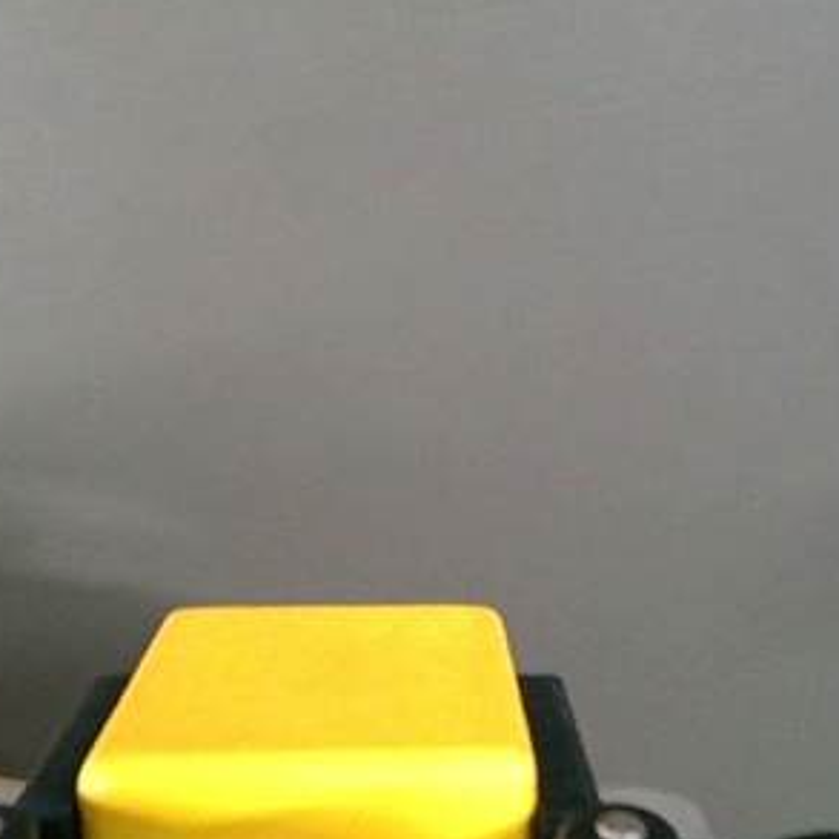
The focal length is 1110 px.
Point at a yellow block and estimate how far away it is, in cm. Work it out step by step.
Location: (307, 774)
Endpoints: (84, 823), (528, 823)
Size in the image = 528 − 84 = 444 px
True size ≈ 4.7 cm
Depth = focal length × true size / size in the image = 1110 × 4.7 / 444 = 11.8 cm
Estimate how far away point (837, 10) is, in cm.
48.6
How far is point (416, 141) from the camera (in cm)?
49.6
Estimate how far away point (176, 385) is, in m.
0.512
